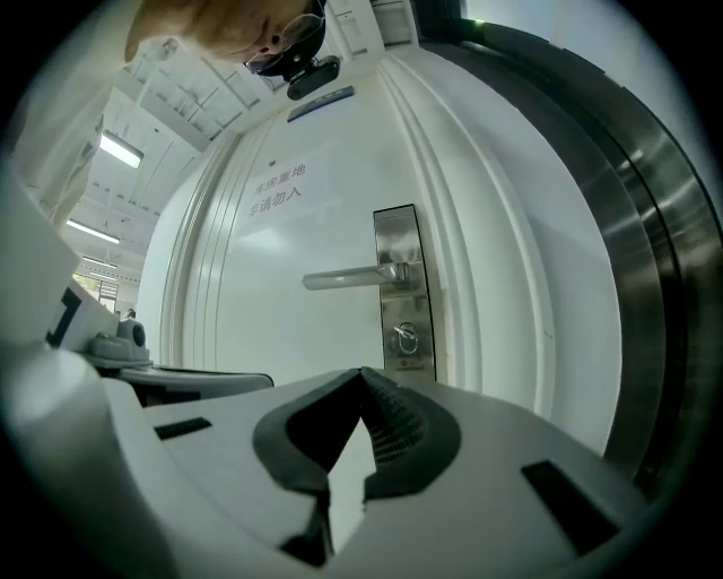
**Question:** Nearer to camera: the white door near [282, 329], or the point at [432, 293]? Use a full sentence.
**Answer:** Between the white door near [282, 329] and the point at [432, 293], the one closer to the camera is the point at [432, 293].

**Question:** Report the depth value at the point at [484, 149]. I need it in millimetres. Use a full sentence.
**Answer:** Looking through the camera, the point at [484, 149] is about 186 mm away.

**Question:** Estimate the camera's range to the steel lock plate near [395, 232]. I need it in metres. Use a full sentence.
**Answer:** The depth of the steel lock plate near [395, 232] is 0.26 m.

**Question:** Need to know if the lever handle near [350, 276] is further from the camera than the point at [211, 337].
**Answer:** Nope

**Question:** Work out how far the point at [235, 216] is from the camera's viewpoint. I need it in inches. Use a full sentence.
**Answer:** The depth of the point at [235, 216] is 17 in.

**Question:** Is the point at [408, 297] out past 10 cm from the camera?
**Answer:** Yep

